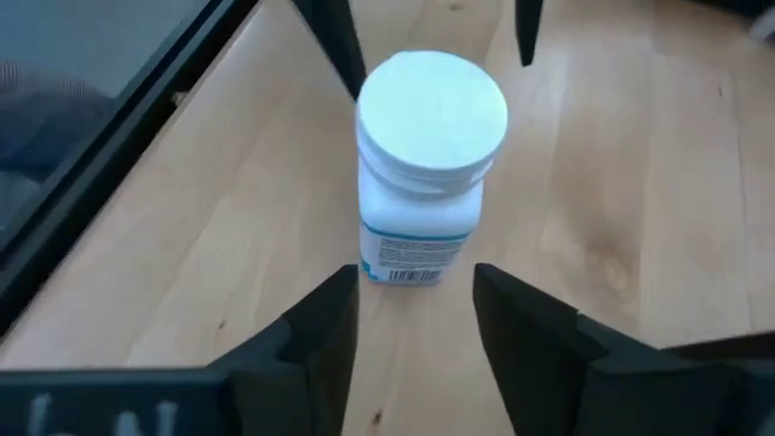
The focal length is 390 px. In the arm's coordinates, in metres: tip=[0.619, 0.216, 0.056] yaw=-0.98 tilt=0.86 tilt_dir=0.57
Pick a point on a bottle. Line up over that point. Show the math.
Bottle: pixel (423, 182)
Spot straight below the gripper: (408, 329)
Gap right in the picture ≈ -0.002 m
Gap up in the picture ≈ 0.016 m
Picture right, in the arm's axes = (cos(yaw), sin(yaw)) = (cos(-0.98), sin(-0.98)) = (0.557, -0.830)
Picture up, in the arm's axes = (-sin(yaw), cos(yaw)) = (0.830, 0.557)
Move = gap right × picture right + gap up × picture up = -0.002 × (0.557, -0.830) + 0.016 × (0.830, 0.557) = (0.012, 0.011) m
Goal = tip + move = (0.619, 0.216) + (0.012, 0.011) = (0.631, 0.227) m
Length of the move = √(0.012² + 0.011²) = 0.016 m
Lined up already (within 0.02 m)? 0.016 < 0.02, so yes
